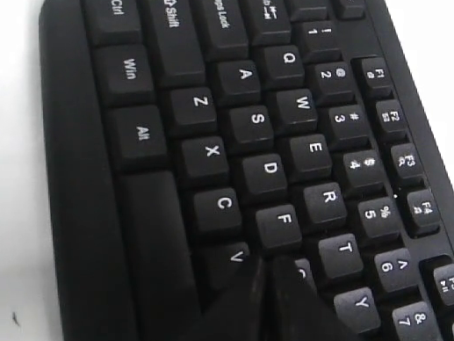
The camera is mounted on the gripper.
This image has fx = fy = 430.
Lining up the fingers on the keyboard at pixel [224, 129] means moving them 1.4 cm left and 3.9 cm up.
Only counting the approach direction, the keyboard at pixel [224, 129] is forward of the fingertip plane by 5.1 cm.
